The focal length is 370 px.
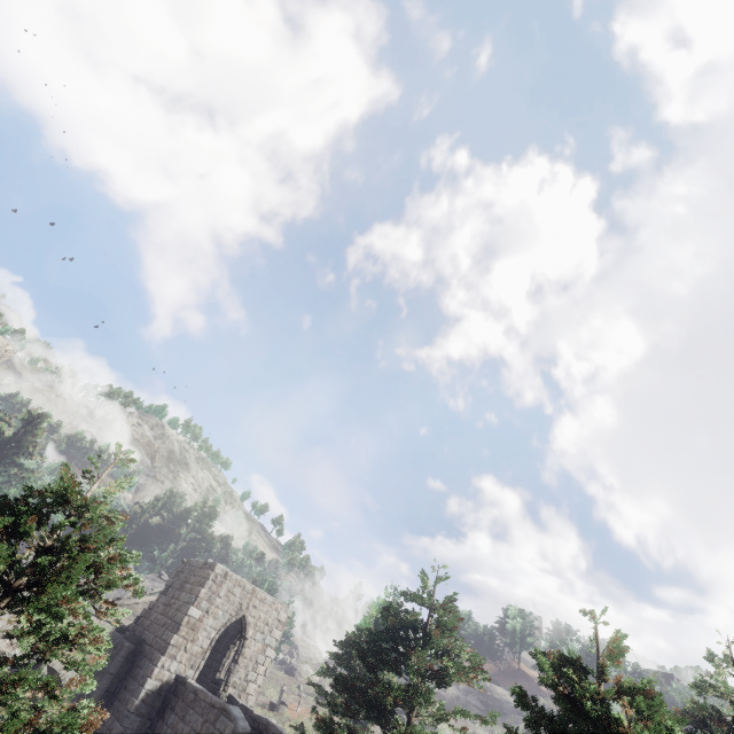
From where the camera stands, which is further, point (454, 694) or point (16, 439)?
point (454, 694)

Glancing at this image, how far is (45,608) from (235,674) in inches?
651

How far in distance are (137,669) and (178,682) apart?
8.08 ft

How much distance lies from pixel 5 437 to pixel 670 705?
113 meters

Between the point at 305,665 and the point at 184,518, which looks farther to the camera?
the point at 305,665

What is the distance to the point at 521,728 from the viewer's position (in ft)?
165

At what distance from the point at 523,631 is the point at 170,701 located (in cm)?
8701

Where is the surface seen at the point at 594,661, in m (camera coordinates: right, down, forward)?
(37.82, 48.87, 60.97)

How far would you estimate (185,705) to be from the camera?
51.1 feet

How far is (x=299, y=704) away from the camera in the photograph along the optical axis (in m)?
39.6

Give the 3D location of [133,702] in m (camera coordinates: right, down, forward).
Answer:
(-10.14, 14.58, 15.95)

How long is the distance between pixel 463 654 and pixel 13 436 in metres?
44.9

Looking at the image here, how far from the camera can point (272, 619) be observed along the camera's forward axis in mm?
21141

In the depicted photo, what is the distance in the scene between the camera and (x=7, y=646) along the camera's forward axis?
15234mm

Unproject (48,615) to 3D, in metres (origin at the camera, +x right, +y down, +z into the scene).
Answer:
(-6.05, 4.72, 6.98)

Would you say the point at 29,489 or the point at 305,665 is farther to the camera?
the point at 305,665

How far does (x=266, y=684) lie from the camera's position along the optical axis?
47031 millimetres

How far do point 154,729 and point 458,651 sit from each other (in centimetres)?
1344

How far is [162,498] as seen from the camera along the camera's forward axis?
172ft

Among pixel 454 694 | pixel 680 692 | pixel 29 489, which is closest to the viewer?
pixel 29 489

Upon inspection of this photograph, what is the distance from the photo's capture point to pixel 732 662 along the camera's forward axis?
45.3ft

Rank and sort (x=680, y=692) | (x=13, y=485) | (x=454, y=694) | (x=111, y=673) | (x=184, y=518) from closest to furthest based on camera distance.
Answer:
1. (x=111, y=673)
2. (x=13, y=485)
3. (x=184, y=518)
4. (x=454, y=694)
5. (x=680, y=692)

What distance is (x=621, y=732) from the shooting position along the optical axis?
647cm
